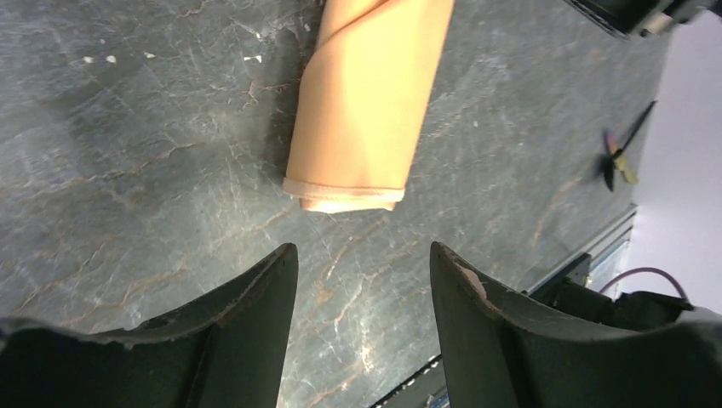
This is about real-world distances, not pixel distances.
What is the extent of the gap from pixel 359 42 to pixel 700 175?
67.5cm

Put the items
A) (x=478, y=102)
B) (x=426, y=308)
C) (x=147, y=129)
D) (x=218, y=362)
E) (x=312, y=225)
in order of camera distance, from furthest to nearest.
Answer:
(x=426, y=308), (x=478, y=102), (x=312, y=225), (x=147, y=129), (x=218, y=362)

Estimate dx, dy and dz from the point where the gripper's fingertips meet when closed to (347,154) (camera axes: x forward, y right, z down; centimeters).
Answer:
(4.3, -0.8, -4.5)

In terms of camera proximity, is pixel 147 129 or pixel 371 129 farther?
pixel 371 129

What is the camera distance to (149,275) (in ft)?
0.573

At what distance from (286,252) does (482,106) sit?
230mm

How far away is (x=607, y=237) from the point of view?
61.5 centimetres

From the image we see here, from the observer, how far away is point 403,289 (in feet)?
0.988

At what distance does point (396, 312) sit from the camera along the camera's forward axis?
30.5 centimetres

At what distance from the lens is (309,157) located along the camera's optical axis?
0.610 feet

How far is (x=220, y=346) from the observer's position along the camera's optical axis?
0.070 m

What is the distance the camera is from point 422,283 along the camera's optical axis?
0.317m

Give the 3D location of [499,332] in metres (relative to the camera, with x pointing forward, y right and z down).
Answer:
(0.071, 0.026, 0.025)

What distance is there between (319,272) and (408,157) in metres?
0.093

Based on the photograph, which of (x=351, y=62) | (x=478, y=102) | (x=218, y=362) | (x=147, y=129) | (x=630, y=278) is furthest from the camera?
(x=630, y=278)

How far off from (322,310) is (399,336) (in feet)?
0.316

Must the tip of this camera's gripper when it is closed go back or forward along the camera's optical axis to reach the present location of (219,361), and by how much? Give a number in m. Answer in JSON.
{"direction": "back", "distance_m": 0.080}

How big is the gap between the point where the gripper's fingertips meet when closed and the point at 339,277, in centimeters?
10.9

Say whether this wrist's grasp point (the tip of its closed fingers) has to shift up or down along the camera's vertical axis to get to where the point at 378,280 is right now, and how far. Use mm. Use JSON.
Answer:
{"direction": "down", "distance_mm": 39}

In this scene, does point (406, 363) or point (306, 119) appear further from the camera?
point (406, 363)

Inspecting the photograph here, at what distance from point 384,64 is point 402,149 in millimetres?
49

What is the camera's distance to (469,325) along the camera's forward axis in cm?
9.0

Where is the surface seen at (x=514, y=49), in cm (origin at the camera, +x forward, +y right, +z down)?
(30.5, 12.3, -13.0)

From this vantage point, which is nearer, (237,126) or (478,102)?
(237,126)

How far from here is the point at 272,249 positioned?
21.3 centimetres

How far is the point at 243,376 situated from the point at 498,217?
326 mm

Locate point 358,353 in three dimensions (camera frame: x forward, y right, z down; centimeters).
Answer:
(28.8, -0.6, 11.6)
